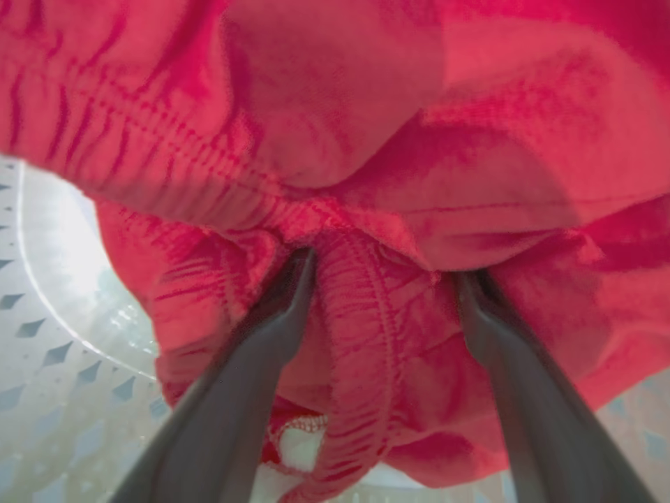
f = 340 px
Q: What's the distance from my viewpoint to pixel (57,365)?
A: About 10.6 cm from the camera.
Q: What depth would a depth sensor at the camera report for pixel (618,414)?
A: It's about 10.4 cm away.
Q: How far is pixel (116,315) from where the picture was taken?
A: I'd say 12.2 cm.
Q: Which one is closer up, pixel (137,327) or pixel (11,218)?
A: Going with pixel (11,218).
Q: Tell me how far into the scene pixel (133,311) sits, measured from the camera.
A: 12.5 cm.
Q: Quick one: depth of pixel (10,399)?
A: Roughly 9.4 cm from the viewpoint.
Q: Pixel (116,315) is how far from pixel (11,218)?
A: Around 4.2 cm.
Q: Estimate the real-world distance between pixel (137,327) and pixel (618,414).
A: I'd say 16.7 cm.
